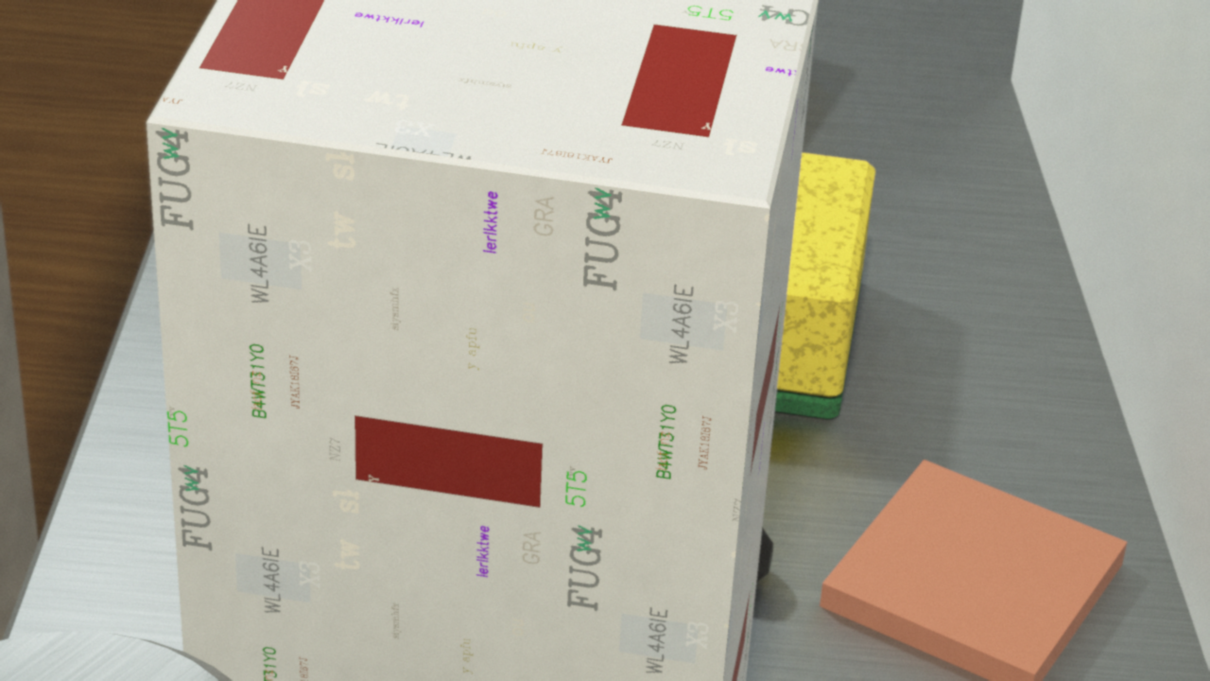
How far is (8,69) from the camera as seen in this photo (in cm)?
229.4

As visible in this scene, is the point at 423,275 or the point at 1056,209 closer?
the point at 423,275

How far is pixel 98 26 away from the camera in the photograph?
2.356 meters

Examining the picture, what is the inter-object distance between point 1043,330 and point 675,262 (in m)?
0.275

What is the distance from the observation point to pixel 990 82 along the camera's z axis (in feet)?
2.564

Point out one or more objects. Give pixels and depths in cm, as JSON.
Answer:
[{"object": "tile", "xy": [974, 575], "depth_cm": 60.3}]

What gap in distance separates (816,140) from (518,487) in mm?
307

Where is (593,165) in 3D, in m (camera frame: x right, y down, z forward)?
(-0.002, -0.028, 0.429)

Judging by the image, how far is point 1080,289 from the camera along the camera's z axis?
703 mm

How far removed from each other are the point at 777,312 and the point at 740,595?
0.179 ft

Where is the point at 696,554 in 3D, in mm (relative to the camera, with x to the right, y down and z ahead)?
(16, 37, 469)

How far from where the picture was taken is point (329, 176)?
434mm

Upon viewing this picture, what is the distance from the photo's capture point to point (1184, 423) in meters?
0.611

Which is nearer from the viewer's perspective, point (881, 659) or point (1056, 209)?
point (881, 659)

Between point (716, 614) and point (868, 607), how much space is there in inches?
4.94

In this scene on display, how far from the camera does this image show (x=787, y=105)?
0.446 m

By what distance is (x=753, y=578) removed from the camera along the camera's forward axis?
547 mm

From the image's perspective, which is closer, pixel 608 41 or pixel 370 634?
pixel 608 41
